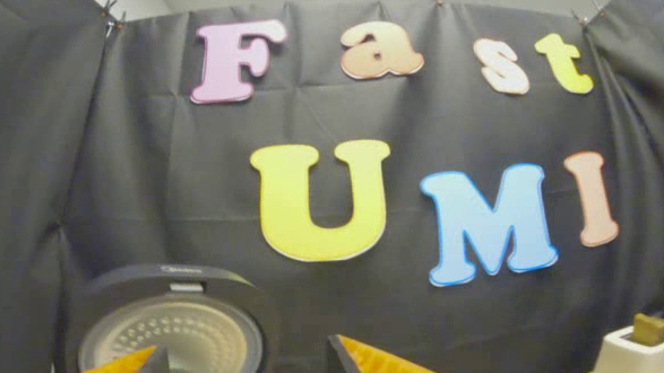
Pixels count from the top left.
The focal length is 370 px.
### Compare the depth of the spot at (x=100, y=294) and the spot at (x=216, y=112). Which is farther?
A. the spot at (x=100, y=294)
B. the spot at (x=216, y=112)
B

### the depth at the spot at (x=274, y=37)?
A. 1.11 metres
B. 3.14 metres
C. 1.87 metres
A

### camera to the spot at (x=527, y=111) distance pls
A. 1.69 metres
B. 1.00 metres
B

